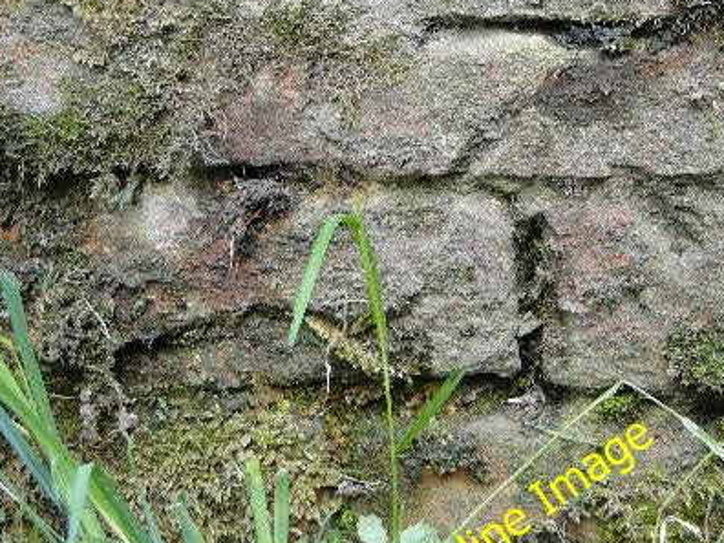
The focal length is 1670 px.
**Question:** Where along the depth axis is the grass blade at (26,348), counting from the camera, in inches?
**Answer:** 26.2 inches

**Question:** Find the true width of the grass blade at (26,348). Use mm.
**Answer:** 6 millimeters

